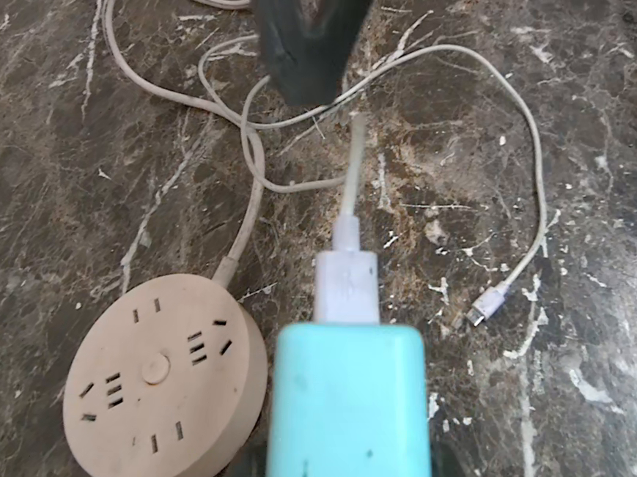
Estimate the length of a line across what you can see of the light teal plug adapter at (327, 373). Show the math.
Real span ≈ 2.5 cm
Endpoints: (274, 371), (425, 377)
Span in pixels = √((425 − 274)² + (377 − 371)²) = 151 px
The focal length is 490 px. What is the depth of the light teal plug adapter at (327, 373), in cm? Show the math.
Depth = focal length × real span ÷ span in pixels = 490 × 2.5 ÷ 151 = 8.1 cm
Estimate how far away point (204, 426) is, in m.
0.233
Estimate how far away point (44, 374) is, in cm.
29.8
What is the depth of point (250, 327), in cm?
26.2
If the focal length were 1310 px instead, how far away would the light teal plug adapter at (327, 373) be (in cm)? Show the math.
Depth = focal length × real span ÷ span in pixels = 1310 × 2.5 ÷ 151 = 21.7 cm
